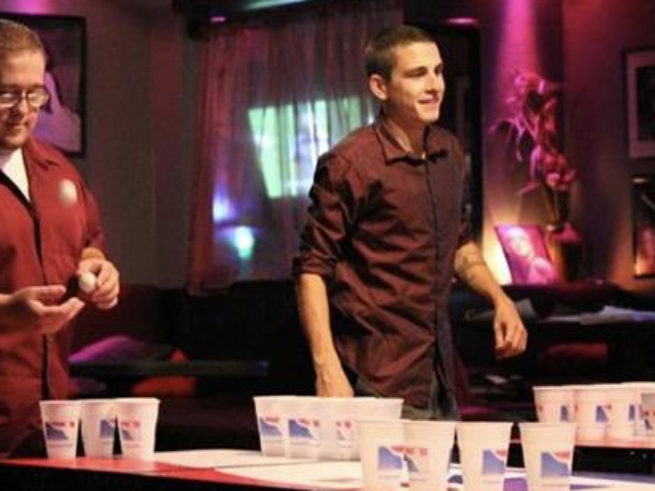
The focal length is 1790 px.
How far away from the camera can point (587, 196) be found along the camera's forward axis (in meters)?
10.9

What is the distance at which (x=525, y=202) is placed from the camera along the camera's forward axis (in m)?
10.6

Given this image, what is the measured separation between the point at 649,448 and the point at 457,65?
657cm

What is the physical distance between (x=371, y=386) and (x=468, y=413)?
4.31 ft

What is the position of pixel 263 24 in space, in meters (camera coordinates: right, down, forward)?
(-0.34, -1.18, 9.55)

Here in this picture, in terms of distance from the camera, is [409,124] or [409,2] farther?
[409,2]

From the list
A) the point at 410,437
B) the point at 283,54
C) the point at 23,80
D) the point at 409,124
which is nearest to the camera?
the point at 410,437

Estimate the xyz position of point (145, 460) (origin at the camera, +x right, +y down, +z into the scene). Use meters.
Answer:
(-0.38, 0.45, 3.73)

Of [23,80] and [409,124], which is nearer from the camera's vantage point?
[23,80]

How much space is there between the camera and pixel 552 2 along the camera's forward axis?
11.0m

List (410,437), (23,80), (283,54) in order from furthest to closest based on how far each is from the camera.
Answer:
(283,54), (23,80), (410,437)

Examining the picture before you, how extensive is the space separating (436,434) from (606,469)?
1.98 meters

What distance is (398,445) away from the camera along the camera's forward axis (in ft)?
10.1

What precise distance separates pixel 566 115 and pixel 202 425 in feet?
17.9

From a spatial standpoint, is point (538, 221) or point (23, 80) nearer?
point (23, 80)

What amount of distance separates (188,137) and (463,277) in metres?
5.24

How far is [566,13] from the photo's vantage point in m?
11.0

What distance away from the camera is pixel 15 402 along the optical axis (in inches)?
151

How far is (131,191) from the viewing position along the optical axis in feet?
32.9

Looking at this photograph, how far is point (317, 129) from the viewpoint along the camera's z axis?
919 cm

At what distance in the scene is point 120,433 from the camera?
12.5 feet

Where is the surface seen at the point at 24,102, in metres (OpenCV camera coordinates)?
(-0.66, -0.31, 3.85)

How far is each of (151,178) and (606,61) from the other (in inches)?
112
